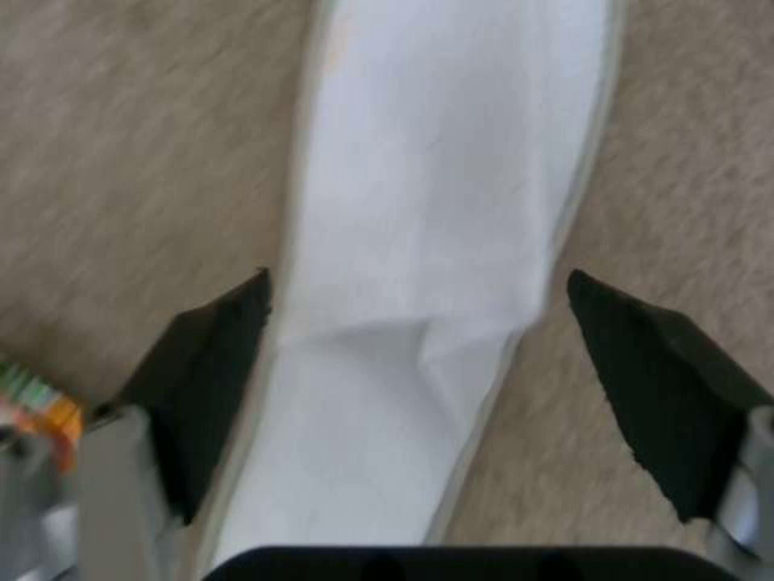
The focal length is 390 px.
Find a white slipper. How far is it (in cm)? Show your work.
Location: (435, 241)
Opposite edges: (286, 256), (543, 307)
Size in pixels = √((543 − 286)² + (307 − 256)²) = 262 px
True size ≈ 10.6 cm
Depth = focal length × true size ÷ size in pixels = 390 × 10.6 ÷ 262 = 15.8 cm
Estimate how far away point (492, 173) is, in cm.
15.3
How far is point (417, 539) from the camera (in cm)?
16.1
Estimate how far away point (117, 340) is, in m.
0.15
